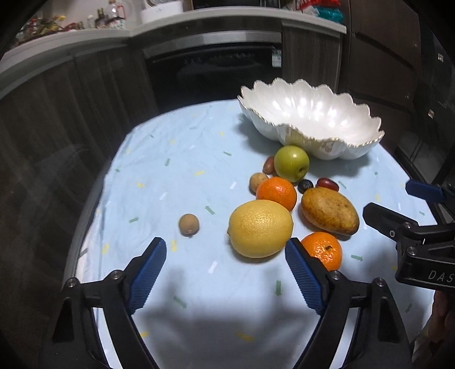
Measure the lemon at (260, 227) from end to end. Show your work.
True span ≈ 5.2 cm
Edges: (251, 201), (270, 255)
Span in pixels = √((270 - 251)² + (255 - 201)²) = 57 px
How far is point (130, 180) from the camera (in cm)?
25.4
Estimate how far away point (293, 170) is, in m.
0.20
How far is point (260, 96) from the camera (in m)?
0.34
